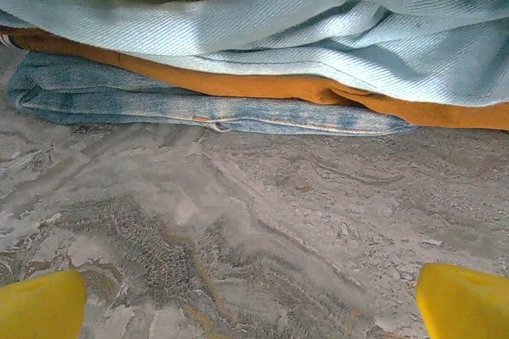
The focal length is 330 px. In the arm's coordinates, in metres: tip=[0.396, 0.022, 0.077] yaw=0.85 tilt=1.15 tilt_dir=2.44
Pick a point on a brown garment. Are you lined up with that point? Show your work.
Brown garment: at (316, 90)
Going straight down, the gripper lands at: (253, 336)
Error right in the image ≈ 0.038 m
Error up in the image ≈ 0.117 m
Image right, in the arm's axes = (cos(yaw), sin(yaw)) = (cos(0.85), sin(0.85)) = (0.660, 0.751)
Image up, in the arm's axes = (-sin(yaw), cos(yaw)) = (-0.751, 0.660)
Move = error right × image right + error up × image up = 0.038 × (0.660, 0.751) + 0.117 × (-0.751, 0.660) = (-0.063, 0.106) m
New position = tip + move = (0.396, 0.022) + (-0.063, 0.106) = (0.333, 0.128) m
Distance to move = √((-0.063)² + 0.106²) = 0.123 m
Lined up (within 0.02 m)? 0.123 ≥ 0.02, so no
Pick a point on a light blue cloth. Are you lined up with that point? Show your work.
Light blue cloth: at (58, 89)
Going straight down, the gripper lands at: (253, 336)
Error right in the image ≈ -0.119 m
Error up in the image ≈ 0.134 m
Image right, in the arm's axes = (cos(yaw), sin(yaw)) = (cos(0.85), sin(0.85)) = (0.660, 0.751)
Image up, in the arm's axes = (-sin(yaw), cos(yaw)) = (-0.751, 0.660)
Move = error right × image right + error up × image up = -0.119 × (0.660, 0.751) + 0.134 × (-0.751, 0.660) = (-0.179, -0.001) m
New position = tip + move = (0.396, 0.022) + (-0.179, -0.001) = (0.217, 0.021) m
Distance to move = √((-0.179)² + (-0.001)²) = 0.179 m
Lined up (within 0.02 m)? 0.179 ≥ 0.02, so no
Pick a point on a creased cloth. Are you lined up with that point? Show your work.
Creased cloth: at (413, 30)
Going straight down, the gripper lands at: (253, 336)
Error right in the image ≈ 0.081 m
Error up in the image ≈ 0.119 m
Image right, in the arm's axes = (cos(yaw), sin(yaw)) = (cos(0.85), sin(0.85)) = (0.660, 0.751)
Image up, in the arm's axes = (-sin(yaw), cos(yaw)) = (-0.751, 0.660)
Move = error right × image right + error up × image up = 0.081 × (0.660, 0.751) + 0.119 × (-0.751, 0.660) = (-0.036, 0.139) m
New position = tip + move = (0.396, 0.022) + (-0.036, 0.139) = (0.360, 0.161) m
Distance to move = √((-0.036)² + 0.139²) = 0.144 m
Lined up (within 0.02 m)? 0.144 ≥ 0.02, so no
